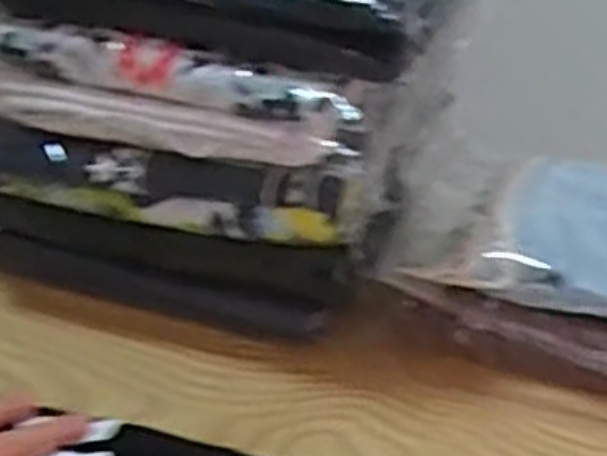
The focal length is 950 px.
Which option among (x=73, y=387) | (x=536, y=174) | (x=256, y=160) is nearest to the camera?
(x=256, y=160)

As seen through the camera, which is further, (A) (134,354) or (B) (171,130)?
(A) (134,354)

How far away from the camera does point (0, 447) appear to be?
0.45m

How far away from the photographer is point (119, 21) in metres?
0.53

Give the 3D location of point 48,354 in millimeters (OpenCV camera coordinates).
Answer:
(-149, 74, 575)

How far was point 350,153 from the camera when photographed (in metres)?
0.49

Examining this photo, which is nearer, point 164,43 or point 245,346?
point 164,43

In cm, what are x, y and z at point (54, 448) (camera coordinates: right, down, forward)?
(-11.9, 10.6, 47.0)

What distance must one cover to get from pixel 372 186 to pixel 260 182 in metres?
0.06

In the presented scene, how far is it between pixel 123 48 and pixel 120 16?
0.02 metres

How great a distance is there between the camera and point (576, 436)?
52.0 cm

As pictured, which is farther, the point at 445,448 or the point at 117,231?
the point at 117,231

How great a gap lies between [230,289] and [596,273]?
21.6 cm

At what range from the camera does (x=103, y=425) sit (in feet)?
1.58

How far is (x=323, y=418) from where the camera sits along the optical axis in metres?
0.53

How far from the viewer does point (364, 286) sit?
1.835 feet

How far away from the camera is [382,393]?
54.3 centimetres

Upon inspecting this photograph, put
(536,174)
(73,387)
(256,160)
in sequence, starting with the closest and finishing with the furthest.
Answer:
(256,160) → (73,387) → (536,174)

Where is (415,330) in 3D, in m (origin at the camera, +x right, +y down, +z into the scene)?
(0.067, 0.061, 0.563)

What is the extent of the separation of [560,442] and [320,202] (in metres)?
0.19

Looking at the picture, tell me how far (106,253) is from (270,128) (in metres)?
0.16

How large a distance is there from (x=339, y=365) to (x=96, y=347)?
14.4 centimetres

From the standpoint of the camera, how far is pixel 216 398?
21.29 inches
